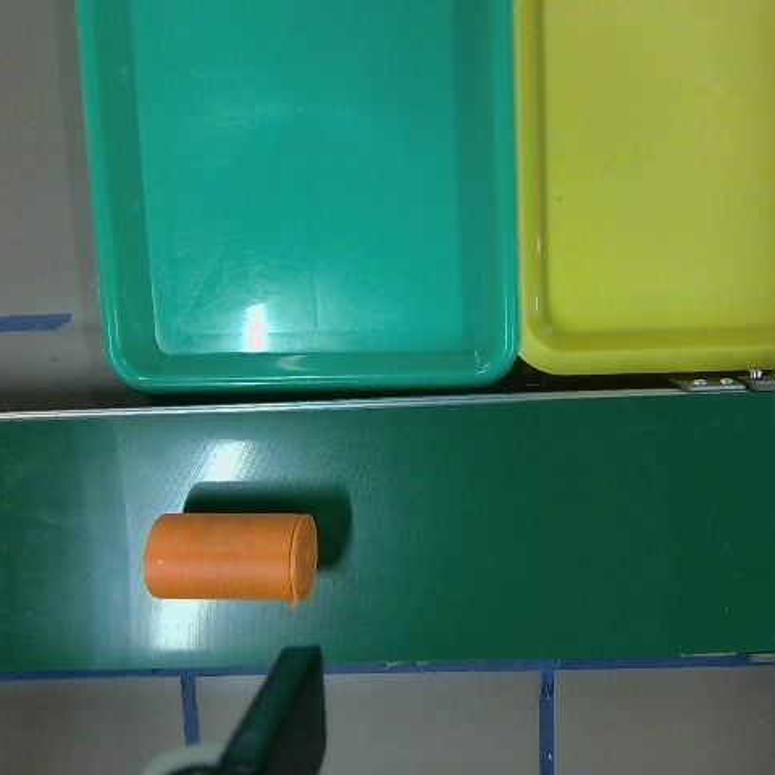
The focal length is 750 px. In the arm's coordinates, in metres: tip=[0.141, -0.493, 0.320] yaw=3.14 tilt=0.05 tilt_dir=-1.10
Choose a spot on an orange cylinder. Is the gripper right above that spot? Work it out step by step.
Orange cylinder: at (199, 556)
Spot straight below the gripper: (524, 459)
Error right in the image ~ -0.175 m
Error up in the image ~ -0.045 m
Image right, in the arm's axes = (cos(yaw), sin(yaw)) = (cos(3.14), sin(3.14)) = (-1.000, 0.002)
Image up, in the arm's axes = (-sin(yaw), cos(yaw)) = (-0.002, -1.000)
Move = error right * image right + error up * image up = -0.175 * (-1.000, 0.002) + (-0.045) * (-0.002, -1.000) = (0.175, 0.045) m
Target = tip + move = (0.141, -0.493) + (0.175, 0.045) = (0.316, -0.448) m
Length of the move = sqrt(0.175**2 + 0.045**2) = 0.181 m
Lined up (within 0.02 m)? 0.181 >= 0.02, so no
